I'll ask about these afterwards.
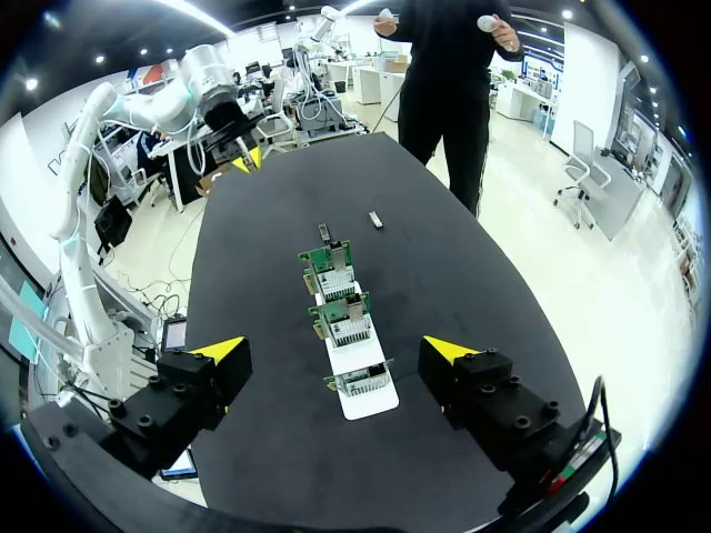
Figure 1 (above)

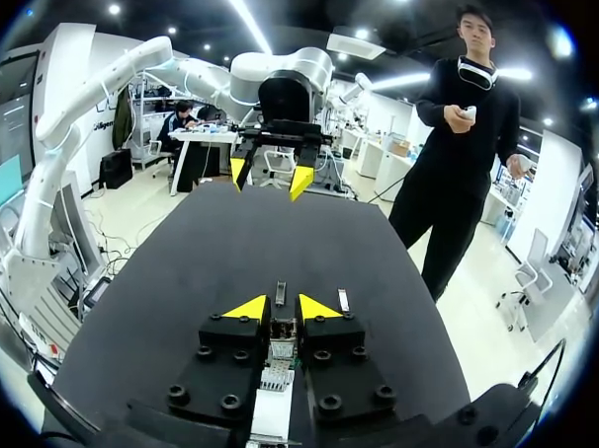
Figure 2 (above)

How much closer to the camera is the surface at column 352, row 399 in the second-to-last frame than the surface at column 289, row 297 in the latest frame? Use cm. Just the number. 5.8
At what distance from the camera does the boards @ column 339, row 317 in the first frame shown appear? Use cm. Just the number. 25.2
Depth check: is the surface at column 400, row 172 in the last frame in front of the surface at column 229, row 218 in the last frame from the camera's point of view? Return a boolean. false
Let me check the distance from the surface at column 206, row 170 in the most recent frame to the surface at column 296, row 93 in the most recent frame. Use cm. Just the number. 230.2
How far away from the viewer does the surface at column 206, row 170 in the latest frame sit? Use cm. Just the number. 220.6
